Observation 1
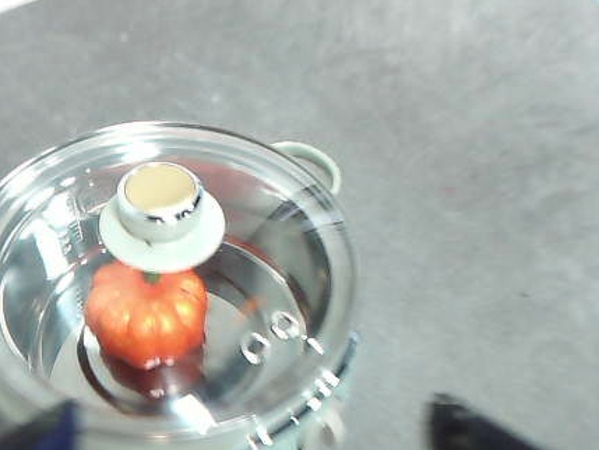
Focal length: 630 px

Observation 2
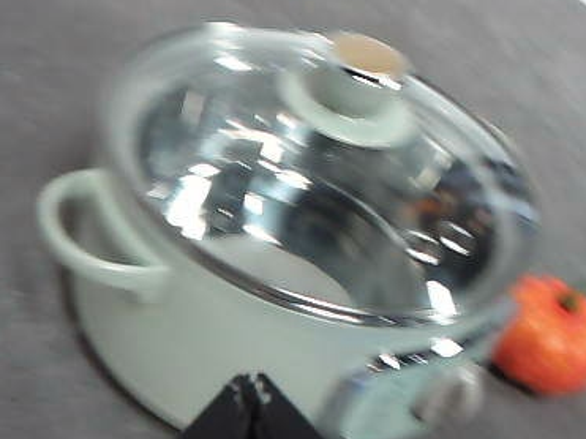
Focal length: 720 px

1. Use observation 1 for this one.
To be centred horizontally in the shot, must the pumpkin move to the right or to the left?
right
